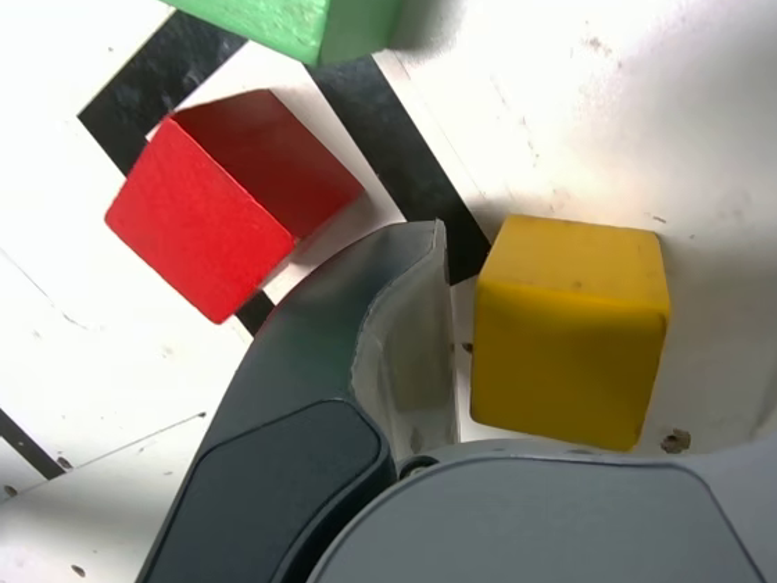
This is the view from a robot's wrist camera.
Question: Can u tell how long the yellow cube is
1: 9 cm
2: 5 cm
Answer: 2

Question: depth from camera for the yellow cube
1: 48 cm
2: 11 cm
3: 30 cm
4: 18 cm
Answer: 2

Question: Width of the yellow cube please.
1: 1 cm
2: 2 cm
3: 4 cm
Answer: 3

